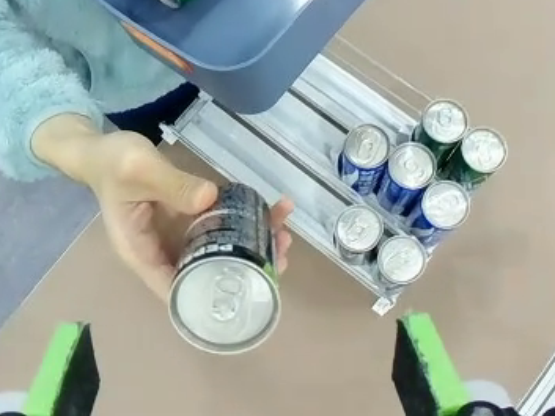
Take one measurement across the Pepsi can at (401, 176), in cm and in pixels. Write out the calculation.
Real span ~ 4.4 cm
Endpoints: (387, 169), (424, 187)
Span in the image = sqrt((424 - 387)**2 + (187 - 169)**2) = 41 px
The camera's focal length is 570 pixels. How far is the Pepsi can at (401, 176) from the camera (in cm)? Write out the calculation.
Depth = focal length * real span / span in the image = 570 * 4.4 / 41 = 61.2 cm
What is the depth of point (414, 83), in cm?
75.9
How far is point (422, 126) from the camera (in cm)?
59.8
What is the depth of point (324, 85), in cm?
77.1
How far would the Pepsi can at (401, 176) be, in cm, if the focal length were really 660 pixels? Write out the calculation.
Depth = focal length * real span / span in the image = 660 * 4.4 / 41 = 70.8 cm
